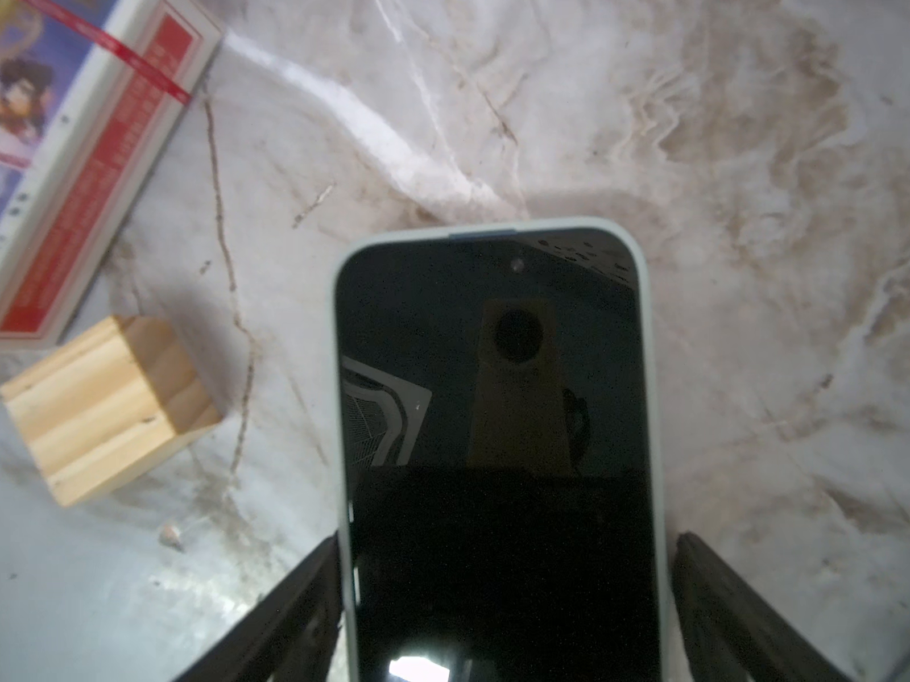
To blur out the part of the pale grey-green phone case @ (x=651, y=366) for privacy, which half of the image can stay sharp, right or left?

left

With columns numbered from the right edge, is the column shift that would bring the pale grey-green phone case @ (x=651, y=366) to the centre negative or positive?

positive

